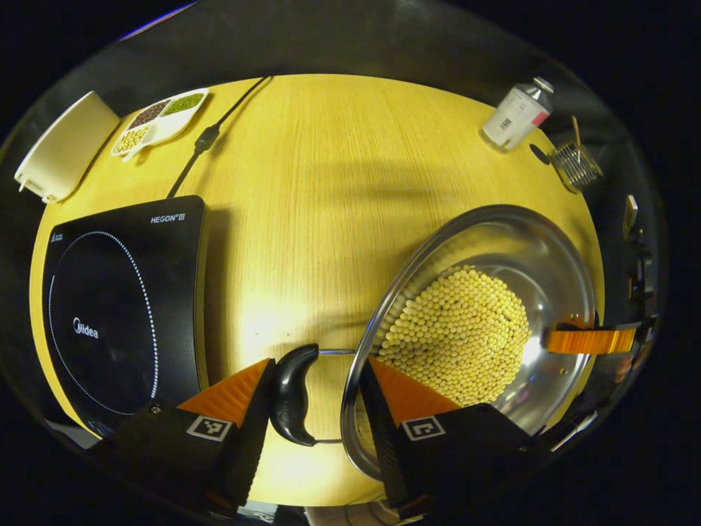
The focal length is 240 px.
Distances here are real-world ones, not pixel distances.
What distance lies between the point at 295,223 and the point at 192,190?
0.125 metres

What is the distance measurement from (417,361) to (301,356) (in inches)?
4.42

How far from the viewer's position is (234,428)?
57mm

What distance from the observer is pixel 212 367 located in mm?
158

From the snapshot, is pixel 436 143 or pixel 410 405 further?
pixel 436 143

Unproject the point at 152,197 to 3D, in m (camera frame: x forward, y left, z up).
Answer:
(0.184, 0.222, 0.088)

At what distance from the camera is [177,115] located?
199mm

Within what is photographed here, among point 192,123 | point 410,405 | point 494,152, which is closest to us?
point 410,405

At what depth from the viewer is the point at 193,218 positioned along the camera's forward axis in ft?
0.446

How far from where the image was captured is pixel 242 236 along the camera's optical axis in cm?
19.0

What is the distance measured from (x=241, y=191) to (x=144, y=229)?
0.341ft

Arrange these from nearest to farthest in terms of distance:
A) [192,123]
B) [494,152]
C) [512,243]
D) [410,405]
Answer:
[410,405]
[512,243]
[192,123]
[494,152]

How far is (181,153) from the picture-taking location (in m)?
0.202

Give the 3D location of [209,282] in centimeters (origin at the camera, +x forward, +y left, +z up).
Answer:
(17.6, 12.2, -1.9)

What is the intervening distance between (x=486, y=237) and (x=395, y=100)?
10.87 inches

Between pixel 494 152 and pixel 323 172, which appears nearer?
pixel 323 172

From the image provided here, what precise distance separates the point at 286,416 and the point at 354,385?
0.045m

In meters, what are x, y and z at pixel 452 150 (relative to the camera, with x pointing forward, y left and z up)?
(0.254, -0.139, 0.166)

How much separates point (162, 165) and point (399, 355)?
14.02 inches

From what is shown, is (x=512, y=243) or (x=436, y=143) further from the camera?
(x=436, y=143)

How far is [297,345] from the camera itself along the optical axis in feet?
0.578

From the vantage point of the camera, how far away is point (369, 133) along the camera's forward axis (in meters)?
0.241

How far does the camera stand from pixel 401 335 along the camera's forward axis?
7.33 inches
